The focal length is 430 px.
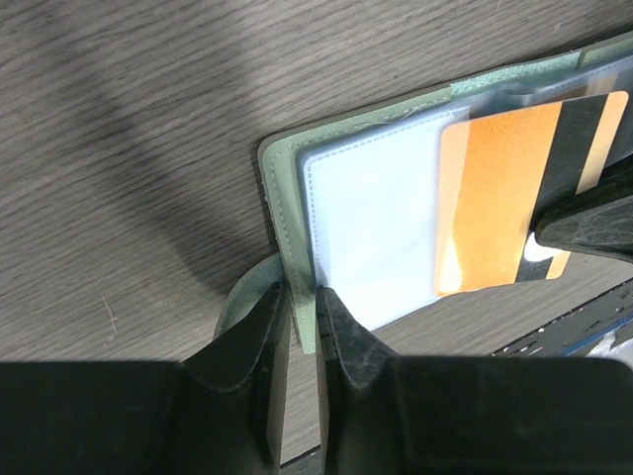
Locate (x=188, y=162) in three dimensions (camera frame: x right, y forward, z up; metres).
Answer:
(-0.032, 0.107, 0.019)

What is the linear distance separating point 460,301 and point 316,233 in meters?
0.110

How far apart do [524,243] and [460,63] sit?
0.082 metres

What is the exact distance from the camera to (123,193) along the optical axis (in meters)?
0.105

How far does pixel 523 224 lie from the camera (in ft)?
0.528

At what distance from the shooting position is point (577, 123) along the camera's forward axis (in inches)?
5.23

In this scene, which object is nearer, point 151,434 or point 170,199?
point 151,434

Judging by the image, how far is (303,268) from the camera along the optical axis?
0.467ft

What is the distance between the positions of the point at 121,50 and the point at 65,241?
51mm

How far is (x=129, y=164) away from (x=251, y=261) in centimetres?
5.1

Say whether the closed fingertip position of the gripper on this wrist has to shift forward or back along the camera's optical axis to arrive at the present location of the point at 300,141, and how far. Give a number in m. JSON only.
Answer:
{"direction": "back", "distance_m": 0.035}

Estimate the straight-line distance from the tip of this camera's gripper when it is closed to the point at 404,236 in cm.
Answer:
4.2

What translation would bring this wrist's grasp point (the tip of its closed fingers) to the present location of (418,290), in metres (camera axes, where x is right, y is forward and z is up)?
(0.049, 0.029, -0.003)

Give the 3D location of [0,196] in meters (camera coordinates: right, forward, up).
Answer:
(-0.071, 0.094, 0.009)

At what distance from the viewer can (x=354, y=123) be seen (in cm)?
11.7

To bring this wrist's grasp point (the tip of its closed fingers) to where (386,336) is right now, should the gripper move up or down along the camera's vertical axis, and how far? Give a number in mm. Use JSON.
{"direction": "down", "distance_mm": 29}

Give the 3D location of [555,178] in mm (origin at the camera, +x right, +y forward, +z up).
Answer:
(82, 147, 20)

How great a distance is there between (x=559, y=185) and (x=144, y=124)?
5.30 inches

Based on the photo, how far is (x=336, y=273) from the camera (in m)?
0.149

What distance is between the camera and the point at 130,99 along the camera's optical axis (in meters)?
0.092

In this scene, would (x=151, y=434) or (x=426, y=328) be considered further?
(x=426, y=328)

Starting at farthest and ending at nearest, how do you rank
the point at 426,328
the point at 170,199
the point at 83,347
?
the point at 426,328 → the point at 83,347 → the point at 170,199

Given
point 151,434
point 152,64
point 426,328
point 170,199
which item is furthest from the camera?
point 426,328

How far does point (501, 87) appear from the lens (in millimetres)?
127

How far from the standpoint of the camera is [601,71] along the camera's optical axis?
0.440 ft

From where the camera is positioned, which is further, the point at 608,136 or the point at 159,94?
the point at 608,136

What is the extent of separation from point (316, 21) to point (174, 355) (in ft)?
0.390
